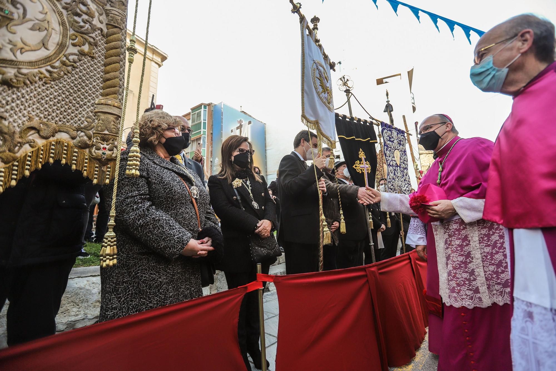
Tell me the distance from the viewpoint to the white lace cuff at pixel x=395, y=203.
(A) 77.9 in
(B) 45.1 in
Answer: (A)
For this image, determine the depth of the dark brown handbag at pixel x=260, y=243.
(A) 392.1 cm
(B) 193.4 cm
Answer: (B)
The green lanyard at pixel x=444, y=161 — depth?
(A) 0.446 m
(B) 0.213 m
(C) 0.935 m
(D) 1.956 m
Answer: (D)
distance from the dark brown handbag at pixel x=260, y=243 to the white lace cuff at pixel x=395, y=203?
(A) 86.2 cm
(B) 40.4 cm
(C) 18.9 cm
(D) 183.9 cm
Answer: (A)
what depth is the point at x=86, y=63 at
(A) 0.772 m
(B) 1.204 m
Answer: (B)
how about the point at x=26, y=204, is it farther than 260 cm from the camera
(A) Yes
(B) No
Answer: (B)
